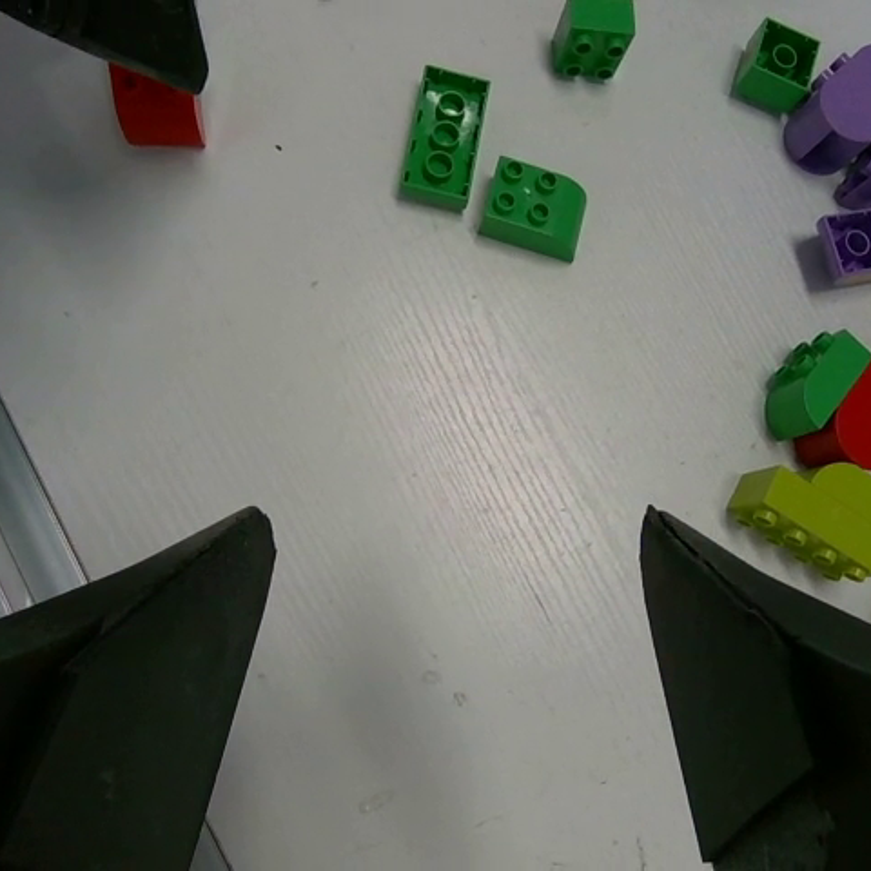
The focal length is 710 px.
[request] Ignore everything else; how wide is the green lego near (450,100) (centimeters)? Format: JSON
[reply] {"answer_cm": 3.0}
